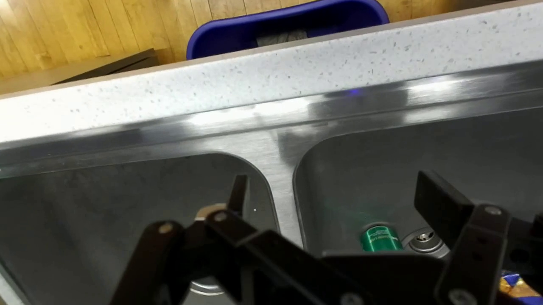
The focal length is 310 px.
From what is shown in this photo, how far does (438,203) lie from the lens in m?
0.14

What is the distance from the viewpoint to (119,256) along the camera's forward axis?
1.756 ft

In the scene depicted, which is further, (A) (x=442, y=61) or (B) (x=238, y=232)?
(A) (x=442, y=61)

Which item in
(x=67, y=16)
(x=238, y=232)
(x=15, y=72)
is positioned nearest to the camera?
(x=238, y=232)

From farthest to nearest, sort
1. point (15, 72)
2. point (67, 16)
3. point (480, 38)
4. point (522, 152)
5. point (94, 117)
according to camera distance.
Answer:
1. point (15, 72)
2. point (67, 16)
3. point (522, 152)
4. point (94, 117)
5. point (480, 38)

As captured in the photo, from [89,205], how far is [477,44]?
0.54 m

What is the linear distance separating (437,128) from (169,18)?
96.0 cm

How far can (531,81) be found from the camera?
0.23 metres

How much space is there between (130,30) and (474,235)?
47.86 inches

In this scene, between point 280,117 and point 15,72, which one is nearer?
point 280,117

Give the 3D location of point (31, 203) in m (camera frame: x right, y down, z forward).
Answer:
(-0.332, 0.075, 0.423)

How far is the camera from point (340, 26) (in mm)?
828

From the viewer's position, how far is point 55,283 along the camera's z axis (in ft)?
1.53

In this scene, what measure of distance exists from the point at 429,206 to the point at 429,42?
139 millimetres

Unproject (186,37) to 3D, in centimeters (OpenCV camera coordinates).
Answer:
(-30.2, -38.7, 107.0)

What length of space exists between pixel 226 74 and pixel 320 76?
75 mm

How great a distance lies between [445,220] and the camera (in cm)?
13.3

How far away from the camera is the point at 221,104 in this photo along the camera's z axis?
26.3 cm

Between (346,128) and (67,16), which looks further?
(67,16)

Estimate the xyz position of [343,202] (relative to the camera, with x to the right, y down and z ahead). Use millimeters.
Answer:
(100, 78, 446)

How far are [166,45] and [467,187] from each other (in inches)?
39.96

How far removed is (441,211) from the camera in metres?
0.14

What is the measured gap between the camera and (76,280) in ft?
1.66
